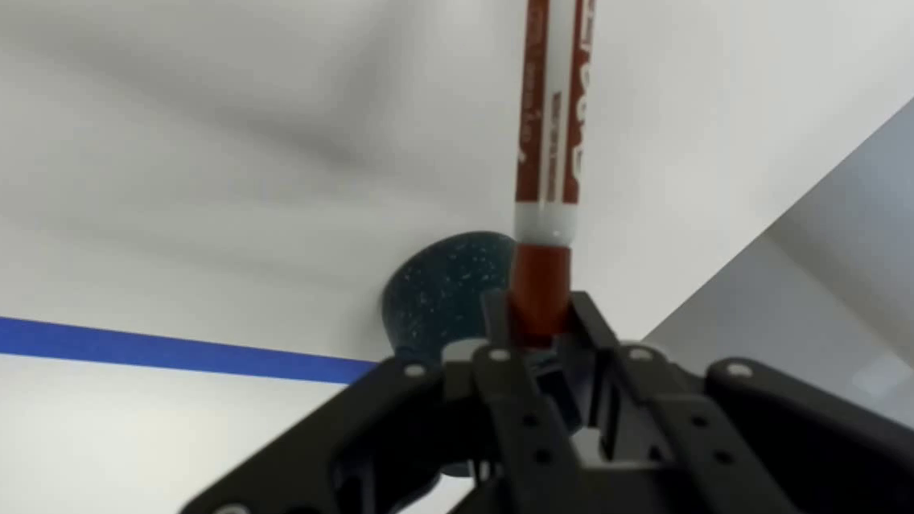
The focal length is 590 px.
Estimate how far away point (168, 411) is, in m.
0.33
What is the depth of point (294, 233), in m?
0.27
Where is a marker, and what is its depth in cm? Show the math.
Position in the image: (551, 106)
Endpoints: (519, 151), (581, 155)
Apparent size = √((581 − 519)² + (155 − 151)²) = 62 px
Physical size ≈ 1.6 cm
Depth = focal length × physical size ÷ apparent size = 590 × 1.6 ÷ 62 = 15.2 cm
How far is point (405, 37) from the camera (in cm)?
22.1
